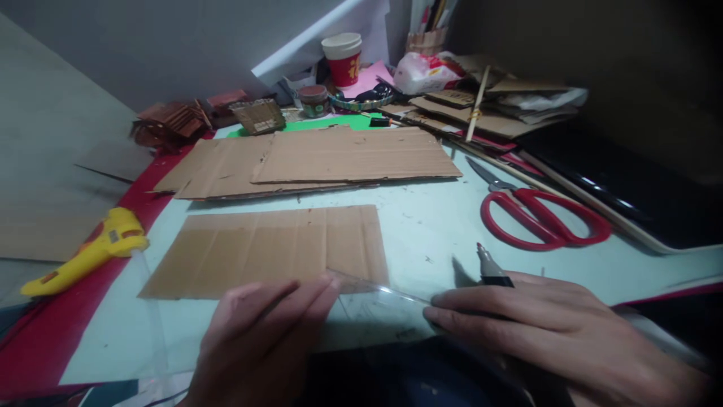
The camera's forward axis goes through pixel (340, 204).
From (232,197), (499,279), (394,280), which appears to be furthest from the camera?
(232,197)

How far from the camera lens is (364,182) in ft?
0.728

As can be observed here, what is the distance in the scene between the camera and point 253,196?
0.746 ft

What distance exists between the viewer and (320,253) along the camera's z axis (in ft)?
0.587

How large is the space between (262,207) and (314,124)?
26.7 cm

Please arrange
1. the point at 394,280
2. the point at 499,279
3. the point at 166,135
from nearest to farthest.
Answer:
the point at 499,279
the point at 394,280
the point at 166,135

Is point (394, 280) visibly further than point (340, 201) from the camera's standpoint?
No

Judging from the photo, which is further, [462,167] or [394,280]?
[462,167]

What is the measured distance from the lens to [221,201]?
25.7cm

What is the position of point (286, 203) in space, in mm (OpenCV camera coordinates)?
(-72, -1, 236)

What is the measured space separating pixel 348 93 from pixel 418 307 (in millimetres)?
497

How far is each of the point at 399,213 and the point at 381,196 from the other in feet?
0.120

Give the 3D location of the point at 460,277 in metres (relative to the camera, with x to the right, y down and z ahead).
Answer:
(0.105, 0.085, 0.153)

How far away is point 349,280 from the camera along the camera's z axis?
0.159 meters

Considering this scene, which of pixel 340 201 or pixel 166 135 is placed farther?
pixel 166 135

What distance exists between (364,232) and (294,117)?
386 millimetres

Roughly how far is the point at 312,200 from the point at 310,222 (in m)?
0.047

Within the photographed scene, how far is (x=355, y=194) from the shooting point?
0.230 m

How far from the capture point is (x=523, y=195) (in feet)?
0.616

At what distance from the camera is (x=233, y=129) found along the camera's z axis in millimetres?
402

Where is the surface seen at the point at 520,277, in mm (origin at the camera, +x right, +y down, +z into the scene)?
(136, 74, 132)

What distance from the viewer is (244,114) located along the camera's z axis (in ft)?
1.046

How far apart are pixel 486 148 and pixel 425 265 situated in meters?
0.215
